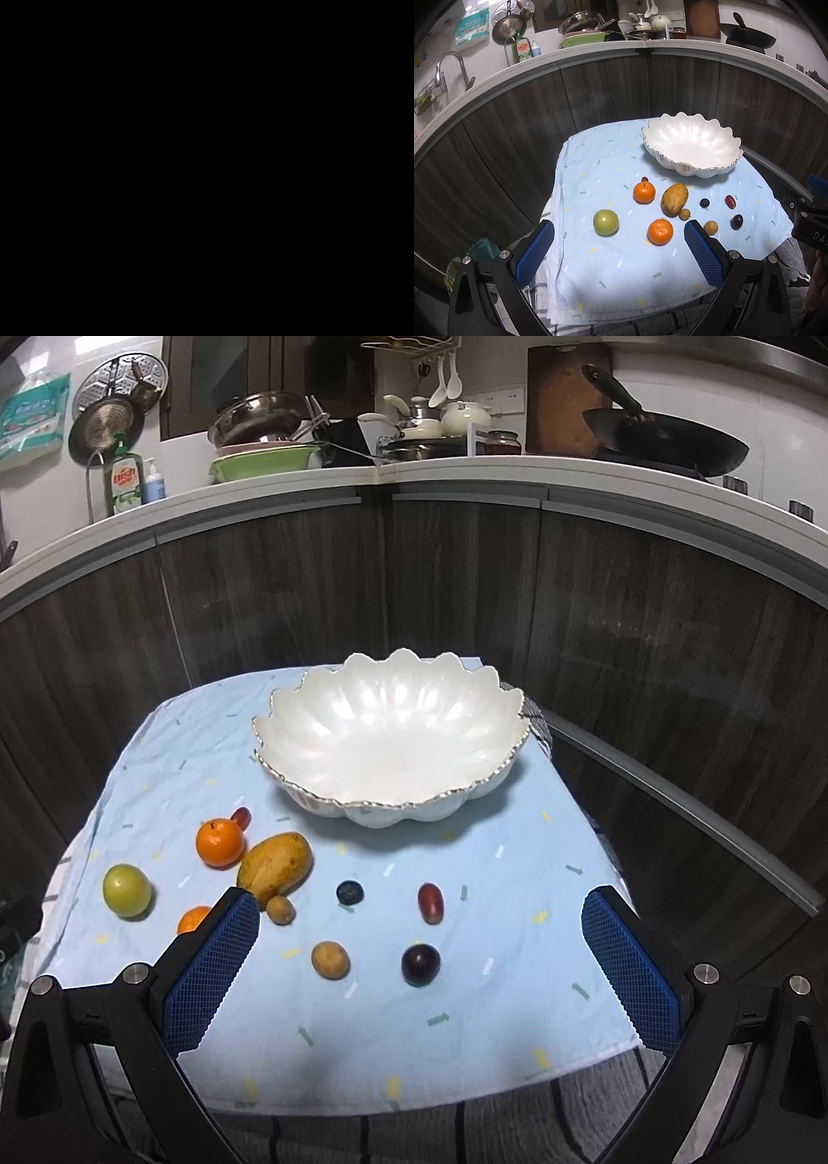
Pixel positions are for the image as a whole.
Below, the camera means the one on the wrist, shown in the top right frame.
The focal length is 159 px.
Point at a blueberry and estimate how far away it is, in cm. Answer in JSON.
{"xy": [704, 203], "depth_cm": 29.1}
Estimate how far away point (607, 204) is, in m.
0.335
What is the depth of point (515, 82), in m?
0.372
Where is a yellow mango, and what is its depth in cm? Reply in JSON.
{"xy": [674, 199], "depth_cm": 28.9}
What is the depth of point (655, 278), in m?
0.211
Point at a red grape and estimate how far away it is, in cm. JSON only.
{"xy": [730, 202], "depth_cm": 27.7}
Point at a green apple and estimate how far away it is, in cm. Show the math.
Location: (606, 222)
Opposite edges: (593, 223), (619, 223)
Apparent span = 619 - 593 = 26 px
Real span ≈ 4.5 cm
Distance from the camera = focal length · real span / apparent span = 159 · 4.5 / 26 = 27.5 cm
